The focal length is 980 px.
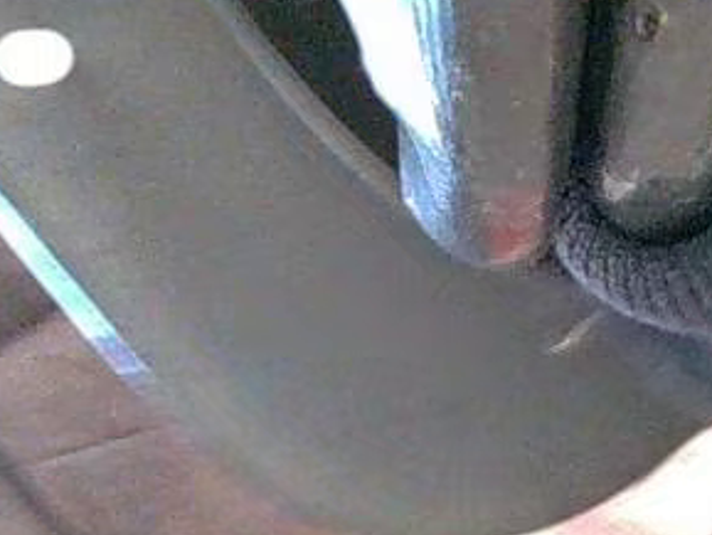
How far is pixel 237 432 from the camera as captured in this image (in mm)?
371

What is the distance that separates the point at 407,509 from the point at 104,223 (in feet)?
0.49

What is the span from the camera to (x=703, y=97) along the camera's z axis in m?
0.06

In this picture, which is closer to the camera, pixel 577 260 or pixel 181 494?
pixel 577 260

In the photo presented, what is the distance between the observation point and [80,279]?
0.37m

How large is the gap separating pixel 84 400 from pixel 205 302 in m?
0.61

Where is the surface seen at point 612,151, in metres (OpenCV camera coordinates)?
(0.019, -0.009, 0.071)

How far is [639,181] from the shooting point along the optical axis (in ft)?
0.24

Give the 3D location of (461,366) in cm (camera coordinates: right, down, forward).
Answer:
(4.0, 3.6, 36.4)

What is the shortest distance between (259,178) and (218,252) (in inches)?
1.20

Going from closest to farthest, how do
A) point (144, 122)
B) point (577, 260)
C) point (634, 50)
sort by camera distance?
point (634, 50) → point (577, 260) → point (144, 122)

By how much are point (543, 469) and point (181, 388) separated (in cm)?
13.8

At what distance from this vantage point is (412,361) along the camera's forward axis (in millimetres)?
364

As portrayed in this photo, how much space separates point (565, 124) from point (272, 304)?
298 millimetres

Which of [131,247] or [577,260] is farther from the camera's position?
[131,247]

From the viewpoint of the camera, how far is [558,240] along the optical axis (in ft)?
0.28

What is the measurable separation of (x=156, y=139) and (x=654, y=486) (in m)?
0.43

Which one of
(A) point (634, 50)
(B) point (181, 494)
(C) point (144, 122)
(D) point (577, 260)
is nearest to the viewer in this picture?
(A) point (634, 50)

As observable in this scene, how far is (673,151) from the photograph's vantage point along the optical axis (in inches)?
2.67

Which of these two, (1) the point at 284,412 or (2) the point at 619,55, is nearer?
(2) the point at 619,55

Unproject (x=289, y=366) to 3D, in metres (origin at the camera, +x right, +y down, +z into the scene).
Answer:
(-0.023, 0.036, 0.365)

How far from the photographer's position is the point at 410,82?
0.07 m

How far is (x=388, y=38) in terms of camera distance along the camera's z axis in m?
0.07
